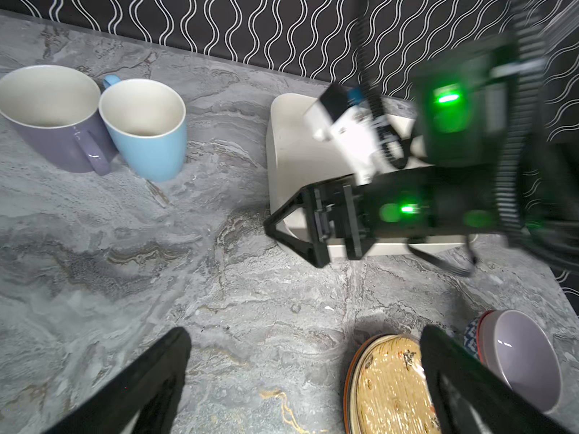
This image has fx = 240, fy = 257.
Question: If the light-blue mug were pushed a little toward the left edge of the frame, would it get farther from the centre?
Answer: yes

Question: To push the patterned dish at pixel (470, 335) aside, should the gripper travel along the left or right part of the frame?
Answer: right

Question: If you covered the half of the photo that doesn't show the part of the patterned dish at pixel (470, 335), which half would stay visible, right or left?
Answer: right

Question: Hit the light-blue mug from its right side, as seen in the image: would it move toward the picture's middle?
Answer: no

